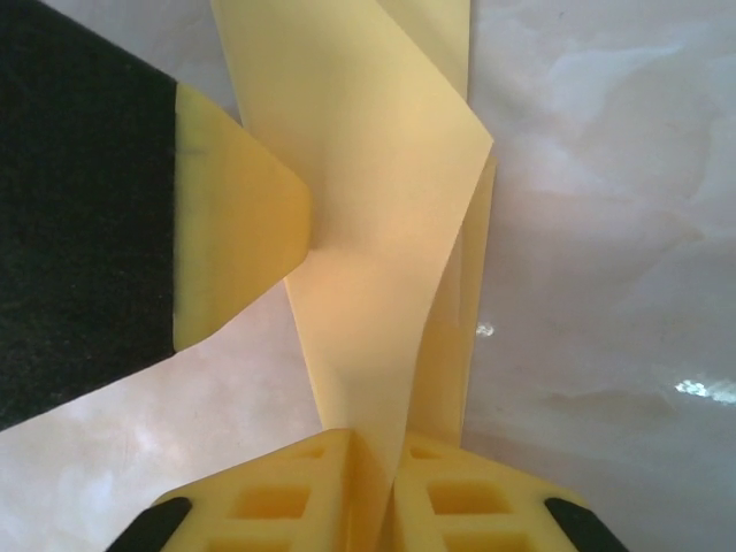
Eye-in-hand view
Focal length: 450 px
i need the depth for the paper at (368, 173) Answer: Its depth is about 10.1 cm.
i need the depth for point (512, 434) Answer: Its depth is about 8.6 cm.
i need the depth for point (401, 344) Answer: Its depth is about 9.6 cm.
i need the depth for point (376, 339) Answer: Its depth is about 9.9 cm.
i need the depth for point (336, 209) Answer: Its depth is about 10.3 cm.
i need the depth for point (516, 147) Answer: Its depth is about 9.0 cm.
